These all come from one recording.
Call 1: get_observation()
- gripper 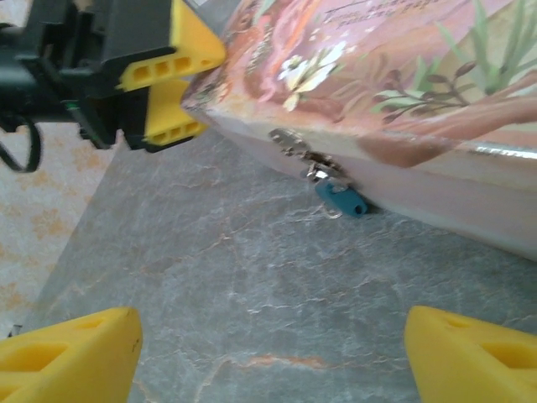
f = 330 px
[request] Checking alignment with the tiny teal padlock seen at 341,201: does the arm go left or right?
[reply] right
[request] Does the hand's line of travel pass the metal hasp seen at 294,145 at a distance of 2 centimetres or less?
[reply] No.
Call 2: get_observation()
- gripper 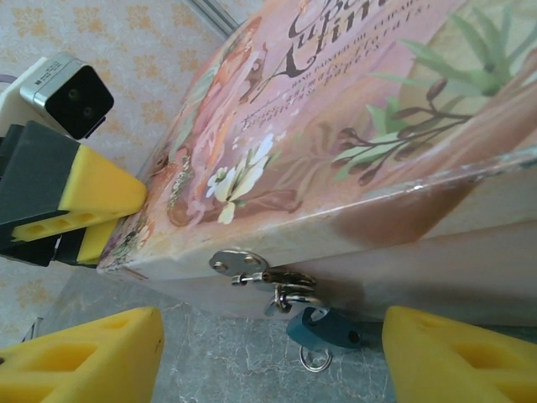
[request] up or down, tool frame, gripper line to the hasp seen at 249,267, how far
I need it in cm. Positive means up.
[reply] 1.2
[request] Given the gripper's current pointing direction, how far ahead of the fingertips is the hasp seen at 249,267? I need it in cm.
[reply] 0.9
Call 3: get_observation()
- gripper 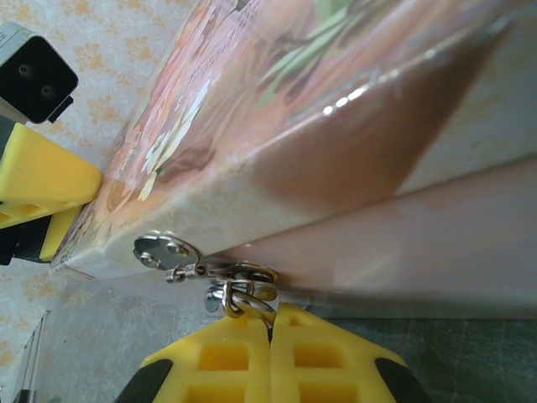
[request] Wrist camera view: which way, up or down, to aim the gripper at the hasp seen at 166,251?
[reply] up
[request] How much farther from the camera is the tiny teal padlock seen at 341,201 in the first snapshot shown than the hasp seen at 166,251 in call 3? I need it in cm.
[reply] 9.7
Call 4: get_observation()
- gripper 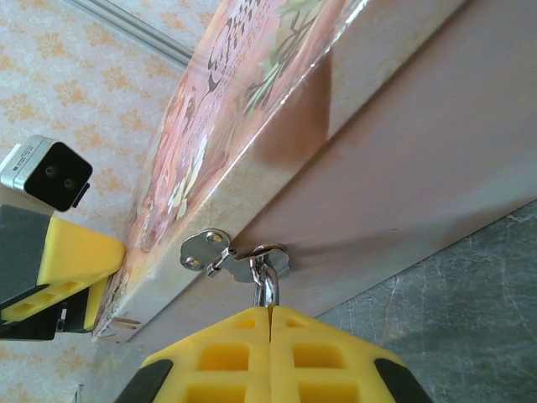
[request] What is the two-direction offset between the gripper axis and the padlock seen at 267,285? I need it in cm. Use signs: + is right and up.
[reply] [-0.2, 0.4]
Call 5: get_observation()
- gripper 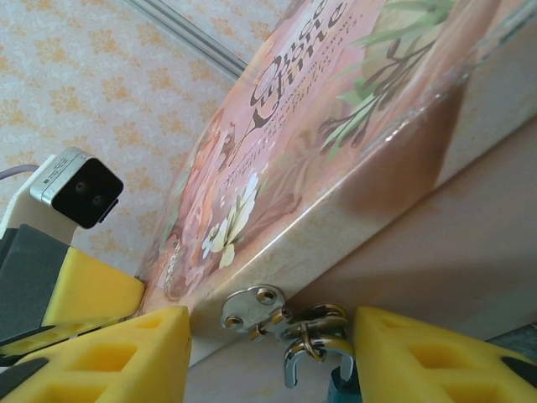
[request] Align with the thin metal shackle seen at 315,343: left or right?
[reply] right
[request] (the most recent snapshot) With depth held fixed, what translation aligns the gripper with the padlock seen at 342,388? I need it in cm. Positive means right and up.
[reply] [2.2, -2.5]
